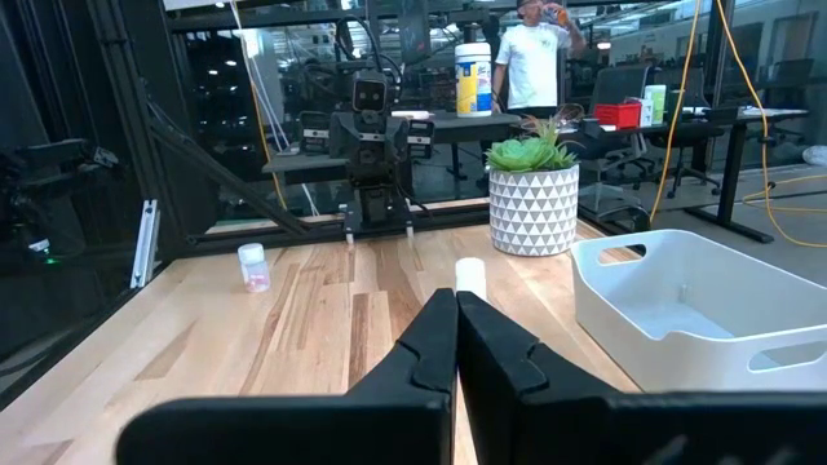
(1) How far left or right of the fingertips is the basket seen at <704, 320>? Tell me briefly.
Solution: Around 0.283 m to the right.
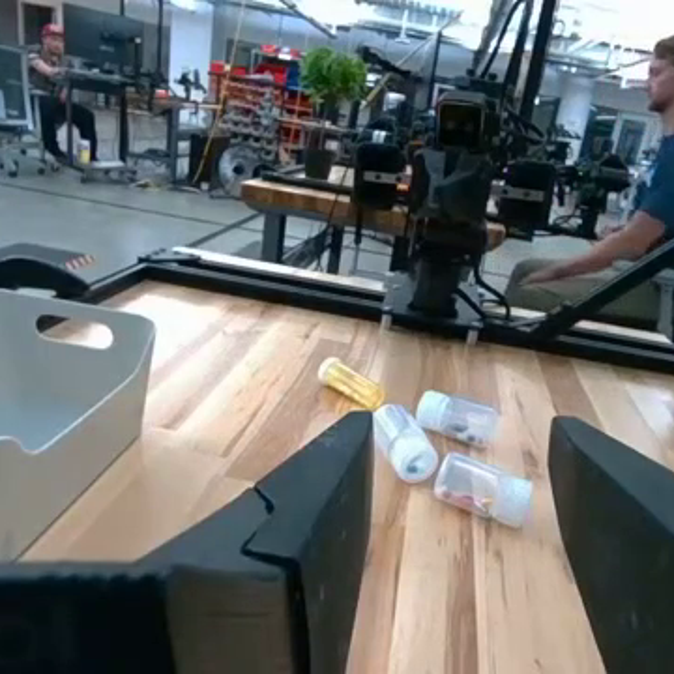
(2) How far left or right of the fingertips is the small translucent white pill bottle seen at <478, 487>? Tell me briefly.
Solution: Around 0.033 m to the right.
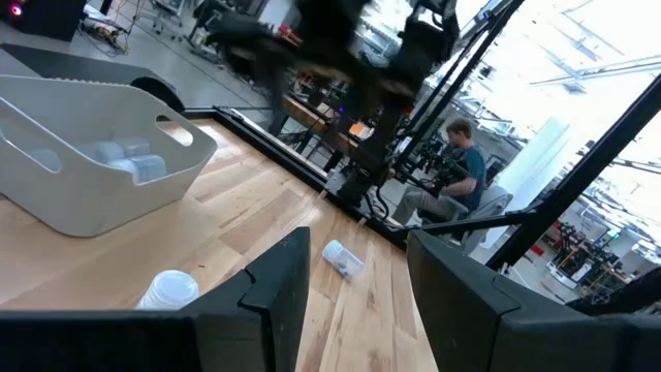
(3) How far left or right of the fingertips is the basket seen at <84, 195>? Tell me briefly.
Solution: Around 0.211 m to the left.
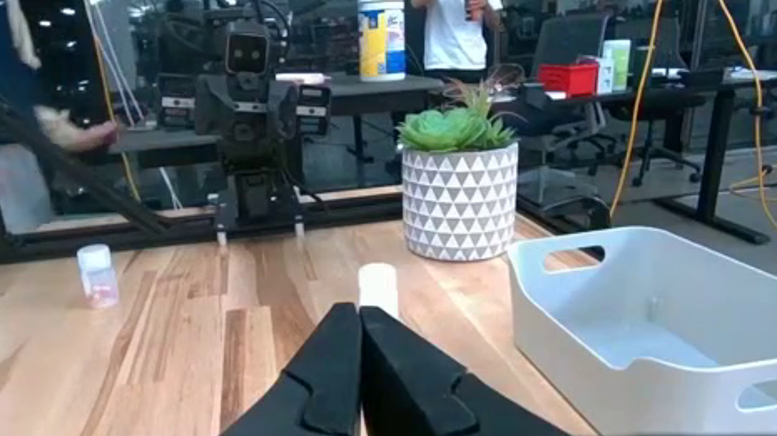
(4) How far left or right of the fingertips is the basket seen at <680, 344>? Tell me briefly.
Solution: Around 0.282 m to the right.
